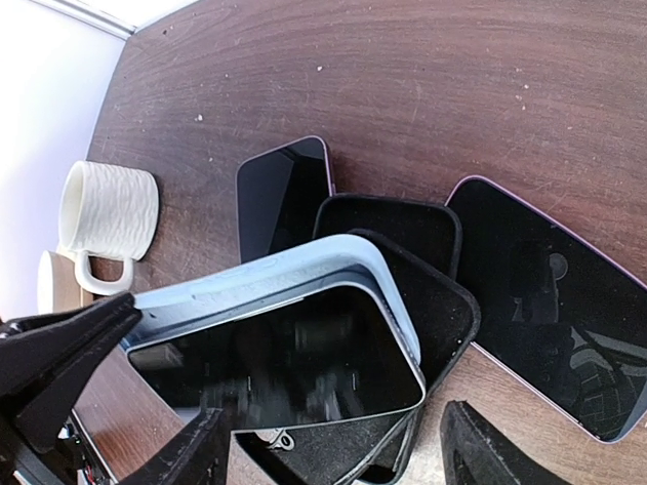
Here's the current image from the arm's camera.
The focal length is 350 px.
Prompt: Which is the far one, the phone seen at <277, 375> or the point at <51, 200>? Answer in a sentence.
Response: Of the pair the phone seen at <277, 375> and the point at <51, 200>, the one farther out is the point at <51, 200>.

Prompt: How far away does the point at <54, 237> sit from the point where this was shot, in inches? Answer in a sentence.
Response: From the lens, the point at <54, 237> is about 20.6in away.

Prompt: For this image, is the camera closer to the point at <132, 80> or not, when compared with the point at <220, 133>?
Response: nope

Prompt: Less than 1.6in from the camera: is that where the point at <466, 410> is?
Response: nope

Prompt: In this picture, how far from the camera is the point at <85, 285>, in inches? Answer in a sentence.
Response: The point at <85, 285> is at a depth of 11.0in.

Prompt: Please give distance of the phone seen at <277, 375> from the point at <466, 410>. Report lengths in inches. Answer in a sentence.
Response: The 3D distance between the phone seen at <277, 375> and the point at <466, 410> comes to 3.3in.

